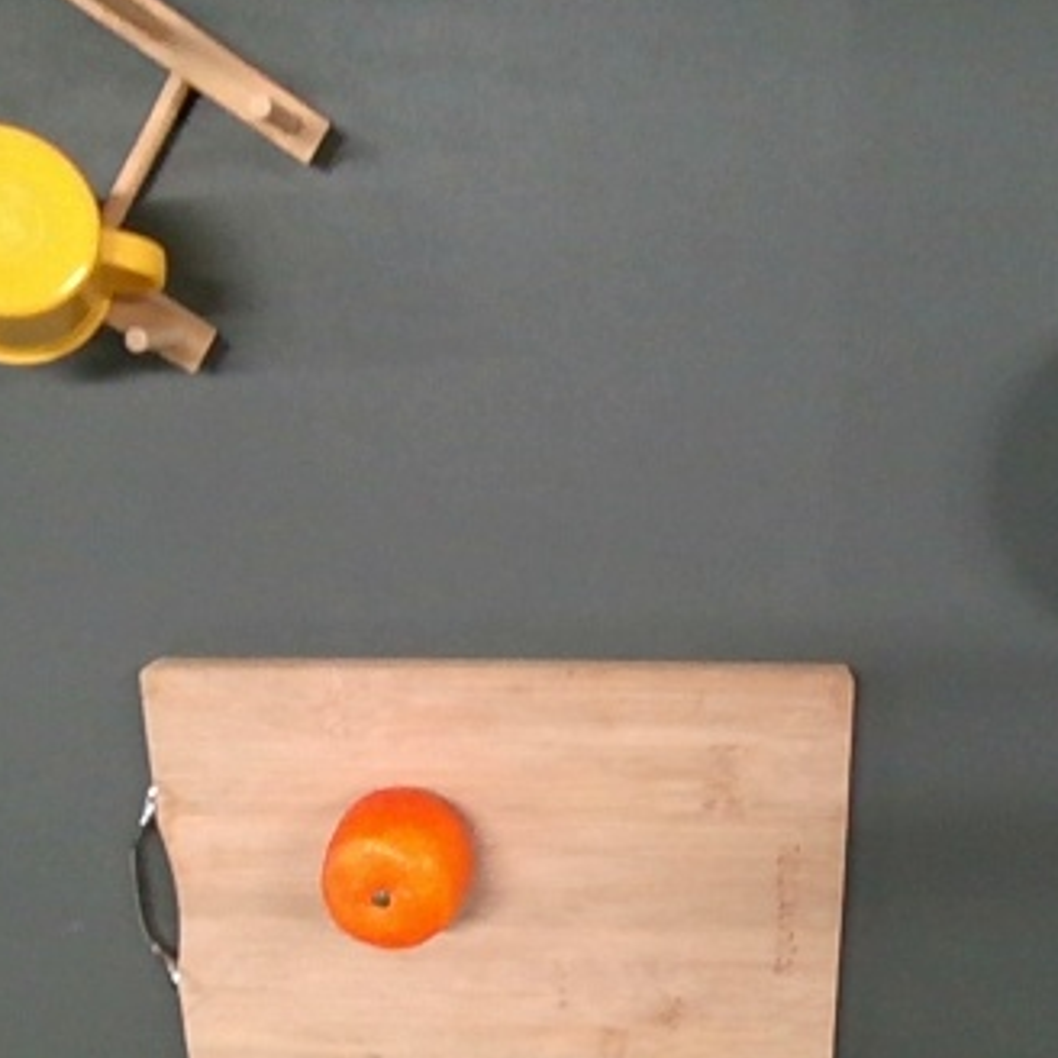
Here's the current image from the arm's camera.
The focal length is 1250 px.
**Question:** The wooden cutting board at <637, 966> or the orange at <398, 859>, which is larger in reality?
**Answer:** wooden cutting board

**Question:** If the robot picked up the yellow cup at <11, 262>, would it need to carry it left or right to reach the wooden cutting board at <637, 966>?
**Answer:** right

**Question:** If the orange at <398, 859> were picked up and set down at the wooden cutting board at <637, 966>, which way would it have moved across the image: left or right?
**Answer:** right

**Question:** vertically in the picture, does the yellow cup at <11, 262> go down or up to reach the wooden cutting board at <637, 966>?
**Answer:** down

**Question:** vertically in the picture, does the orange at <398, 859> go down or up to reach the yellow cup at <11, 262>?
**Answer:** up

